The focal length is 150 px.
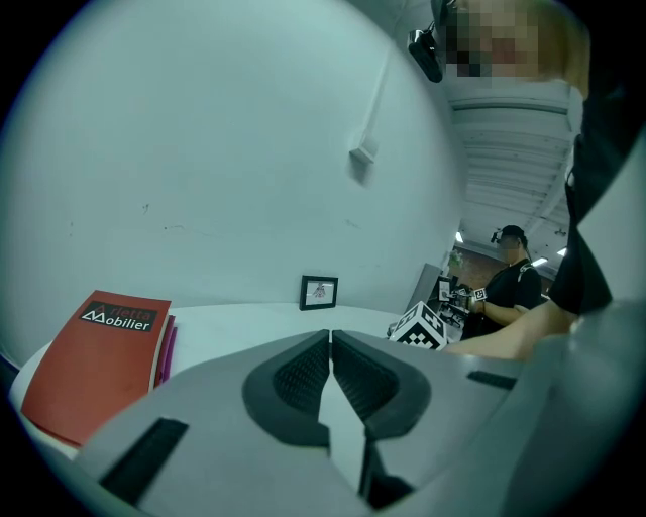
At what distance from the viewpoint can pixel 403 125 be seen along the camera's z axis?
0.541 metres

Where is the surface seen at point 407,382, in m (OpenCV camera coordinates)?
(0.034, 0.052, 0.049)

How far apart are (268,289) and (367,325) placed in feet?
1.178

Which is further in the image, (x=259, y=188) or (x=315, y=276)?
(x=315, y=276)

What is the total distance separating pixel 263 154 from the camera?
32.1cm

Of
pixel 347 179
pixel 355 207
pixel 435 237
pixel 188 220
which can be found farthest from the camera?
pixel 435 237

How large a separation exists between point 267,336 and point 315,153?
50.1cm

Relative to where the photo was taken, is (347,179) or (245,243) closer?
(245,243)

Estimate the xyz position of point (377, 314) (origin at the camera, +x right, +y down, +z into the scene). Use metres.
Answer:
(0.221, 0.242, 0.615)

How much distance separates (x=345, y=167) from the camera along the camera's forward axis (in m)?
0.457

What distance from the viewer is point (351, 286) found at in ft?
2.156

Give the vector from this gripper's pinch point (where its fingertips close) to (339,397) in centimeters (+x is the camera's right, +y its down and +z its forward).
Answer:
(1.8, 20.2, 11.2)

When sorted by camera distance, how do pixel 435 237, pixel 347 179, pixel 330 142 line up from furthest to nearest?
pixel 435 237, pixel 347 179, pixel 330 142

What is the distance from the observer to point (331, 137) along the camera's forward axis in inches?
15.61

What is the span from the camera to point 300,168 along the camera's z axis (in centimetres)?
38.2

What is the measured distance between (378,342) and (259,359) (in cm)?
7.3

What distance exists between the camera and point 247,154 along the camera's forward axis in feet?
0.988

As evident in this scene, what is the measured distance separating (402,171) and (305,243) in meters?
0.586

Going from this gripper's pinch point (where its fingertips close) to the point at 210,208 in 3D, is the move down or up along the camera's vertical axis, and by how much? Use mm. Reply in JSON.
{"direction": "up", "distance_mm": 169}

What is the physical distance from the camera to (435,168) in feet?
2.686

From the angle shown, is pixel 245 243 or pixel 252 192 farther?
pixel 245 243

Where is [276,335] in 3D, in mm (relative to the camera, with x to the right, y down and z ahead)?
(-118, 186, 334)

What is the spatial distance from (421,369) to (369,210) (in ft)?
1.939

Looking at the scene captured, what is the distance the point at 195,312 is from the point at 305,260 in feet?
1.117

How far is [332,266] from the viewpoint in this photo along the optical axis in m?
0.559

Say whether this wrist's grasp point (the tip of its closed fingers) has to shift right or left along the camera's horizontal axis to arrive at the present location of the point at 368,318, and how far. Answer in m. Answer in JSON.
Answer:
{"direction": "right", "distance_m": 0.162}

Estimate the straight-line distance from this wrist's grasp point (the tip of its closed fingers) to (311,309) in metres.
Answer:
0.414
